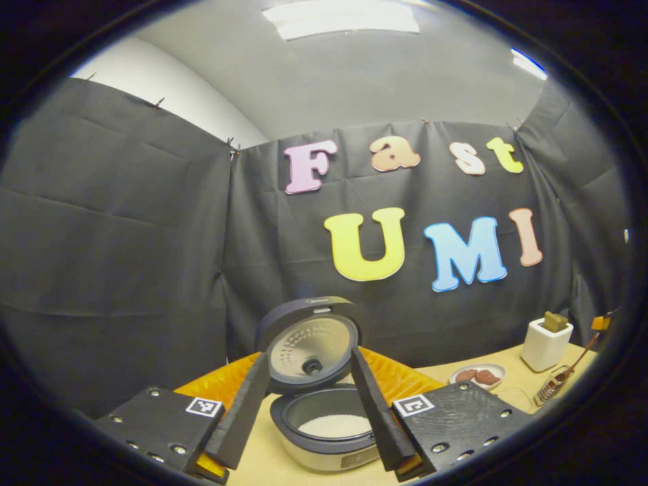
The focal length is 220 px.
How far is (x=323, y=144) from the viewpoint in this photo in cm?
115.1

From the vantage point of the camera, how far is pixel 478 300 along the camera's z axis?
0.722 metres

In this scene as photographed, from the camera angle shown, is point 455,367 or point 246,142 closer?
point 455,367

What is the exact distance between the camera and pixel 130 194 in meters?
0.601

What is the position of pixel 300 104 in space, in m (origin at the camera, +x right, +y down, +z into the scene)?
(-0.313, -2.377, 2.611)

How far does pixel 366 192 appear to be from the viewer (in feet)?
3.253

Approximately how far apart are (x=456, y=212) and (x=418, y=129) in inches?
25.99

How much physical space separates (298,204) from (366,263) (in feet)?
1.548

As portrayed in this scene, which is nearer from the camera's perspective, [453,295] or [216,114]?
[453,295]

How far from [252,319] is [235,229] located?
539 millimetres

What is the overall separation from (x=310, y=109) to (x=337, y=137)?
2.223 meters

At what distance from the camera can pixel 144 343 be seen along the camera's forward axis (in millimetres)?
501

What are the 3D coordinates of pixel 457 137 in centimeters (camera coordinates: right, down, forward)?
(82.3, -72.4, 97.7)

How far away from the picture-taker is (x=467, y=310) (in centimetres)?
72.7

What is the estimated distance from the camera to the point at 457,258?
2.623 feet

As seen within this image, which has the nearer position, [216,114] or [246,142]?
[216,114]

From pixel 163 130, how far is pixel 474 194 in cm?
167.3

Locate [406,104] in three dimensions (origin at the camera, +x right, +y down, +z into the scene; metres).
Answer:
(1.207, -2.204, 2.276)

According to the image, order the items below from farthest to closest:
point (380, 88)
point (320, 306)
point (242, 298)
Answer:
point (380, 88) → point (242, 298) → point (320, 306)

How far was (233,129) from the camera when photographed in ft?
8.163

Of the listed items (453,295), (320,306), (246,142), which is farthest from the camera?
(246,142)

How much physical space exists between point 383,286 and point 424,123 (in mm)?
1154

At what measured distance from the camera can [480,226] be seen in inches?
31.65
